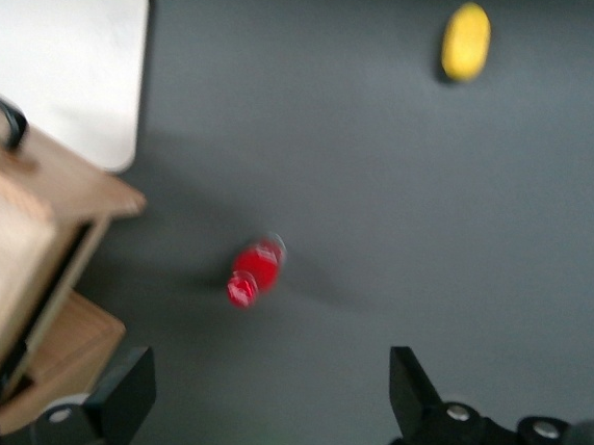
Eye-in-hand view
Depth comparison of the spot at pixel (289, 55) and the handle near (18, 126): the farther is the spot at pixel (289, 55).
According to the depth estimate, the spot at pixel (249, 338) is sixty-one centimetres from the camera.
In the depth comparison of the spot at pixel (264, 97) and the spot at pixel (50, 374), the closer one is the spot at pixel (50, 374).
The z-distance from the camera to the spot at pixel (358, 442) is sixty-three centimetres.
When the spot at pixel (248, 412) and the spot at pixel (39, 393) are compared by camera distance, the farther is the spot at pixel (248, 412).
